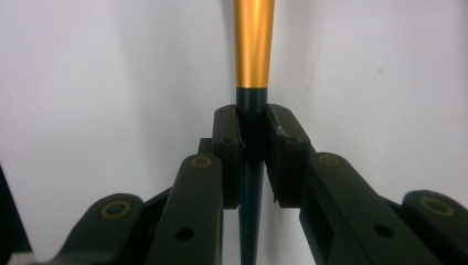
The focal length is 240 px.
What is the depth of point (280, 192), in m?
0.082
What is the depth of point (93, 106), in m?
0.137
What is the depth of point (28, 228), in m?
0.156
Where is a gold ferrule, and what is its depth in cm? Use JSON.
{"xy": [248, 41], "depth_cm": 7.8}
